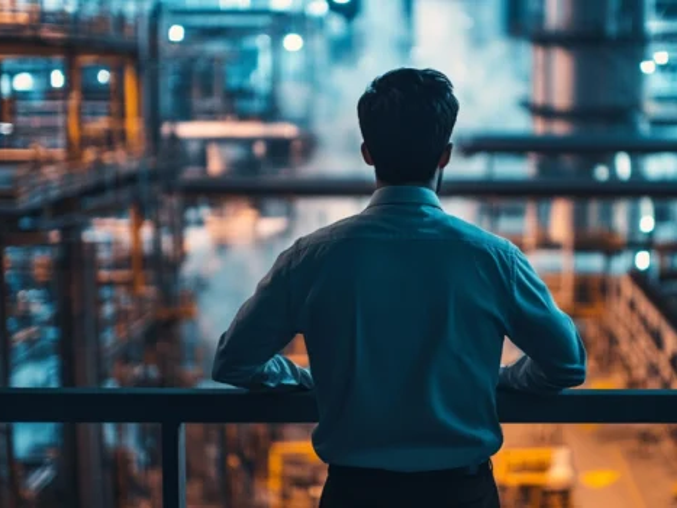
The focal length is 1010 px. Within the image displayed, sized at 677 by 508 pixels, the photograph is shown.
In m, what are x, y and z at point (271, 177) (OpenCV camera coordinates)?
(-0.74, -0.85, 11.43)

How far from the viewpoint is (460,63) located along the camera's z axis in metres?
23.7

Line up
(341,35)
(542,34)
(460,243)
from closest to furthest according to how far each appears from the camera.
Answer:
(460,243), (542,34), (341,35)

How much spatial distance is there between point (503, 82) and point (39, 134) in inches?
596

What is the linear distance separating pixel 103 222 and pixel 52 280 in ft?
9.29

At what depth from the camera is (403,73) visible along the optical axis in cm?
139

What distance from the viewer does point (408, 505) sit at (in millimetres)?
1442

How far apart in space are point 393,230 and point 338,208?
19764 mm

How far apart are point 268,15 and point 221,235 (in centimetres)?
403

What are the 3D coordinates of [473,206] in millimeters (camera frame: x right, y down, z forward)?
(2506, -877, 18682)

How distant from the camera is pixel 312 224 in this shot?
19381 millimetres

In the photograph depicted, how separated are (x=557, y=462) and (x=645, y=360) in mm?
2729

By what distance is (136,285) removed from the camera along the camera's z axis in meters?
11.0

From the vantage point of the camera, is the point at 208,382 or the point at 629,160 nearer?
the point at 208,382

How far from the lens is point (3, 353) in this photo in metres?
7.51

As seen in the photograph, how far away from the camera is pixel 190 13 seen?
1530 cm

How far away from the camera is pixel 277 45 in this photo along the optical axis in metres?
18.4

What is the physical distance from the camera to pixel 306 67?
20315 mm

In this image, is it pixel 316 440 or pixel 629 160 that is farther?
pixel 629 160

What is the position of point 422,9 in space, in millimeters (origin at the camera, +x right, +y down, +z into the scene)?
(2014, -5851, 24137)

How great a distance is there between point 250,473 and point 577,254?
6.90 metres

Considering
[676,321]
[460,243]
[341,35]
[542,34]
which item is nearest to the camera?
[460,243]

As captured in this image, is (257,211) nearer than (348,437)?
No
